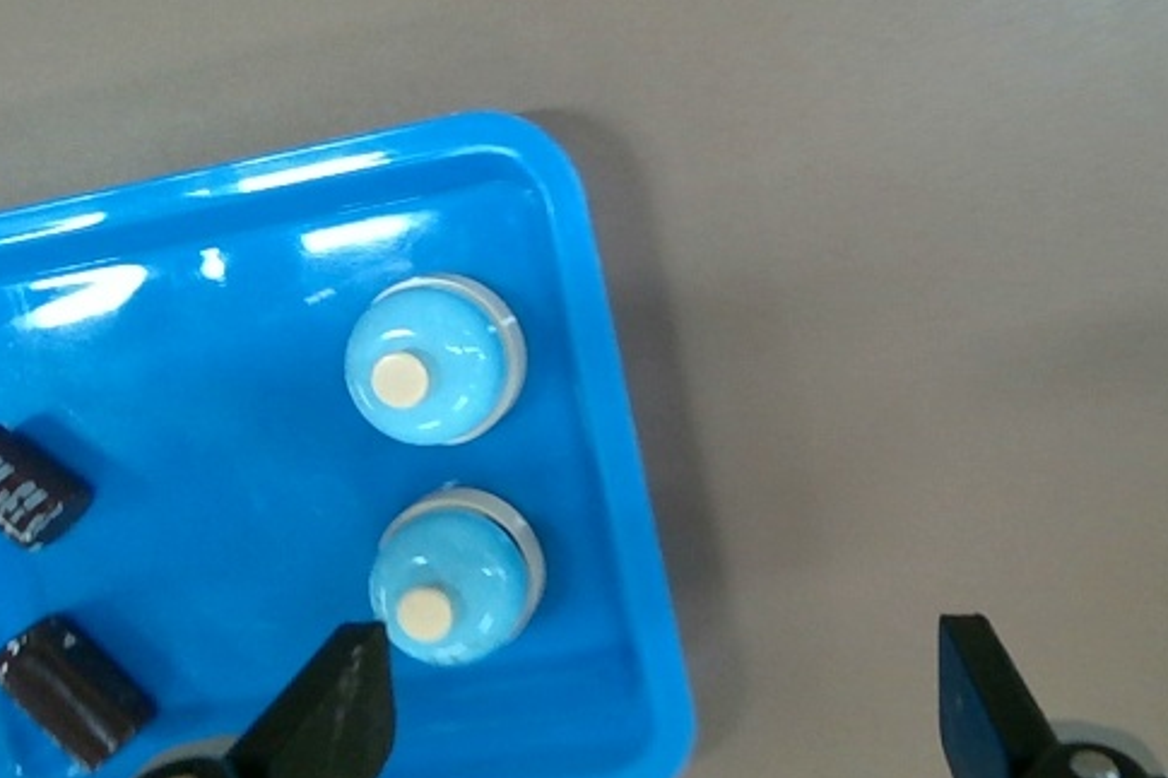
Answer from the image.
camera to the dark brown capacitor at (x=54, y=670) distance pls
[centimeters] 36cm
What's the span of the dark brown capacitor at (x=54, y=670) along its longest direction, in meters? 0.06m
